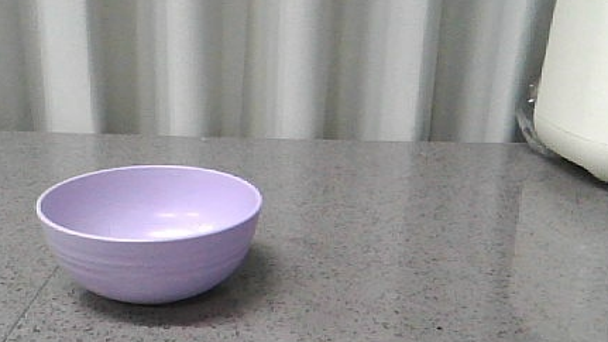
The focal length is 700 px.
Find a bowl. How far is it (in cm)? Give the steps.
Pixel: (126, 252)
Edges: (45, 234), (253, 234)
Apparent span = 253 − 45 = 208 px
Actual span ≈ 11.3 cm
Depth = focal length × actual span / apparent span = 700 × 11.3 / 208 = 38.0 cm
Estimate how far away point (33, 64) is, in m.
0.814
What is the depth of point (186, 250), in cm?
36.3
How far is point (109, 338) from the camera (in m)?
0.377
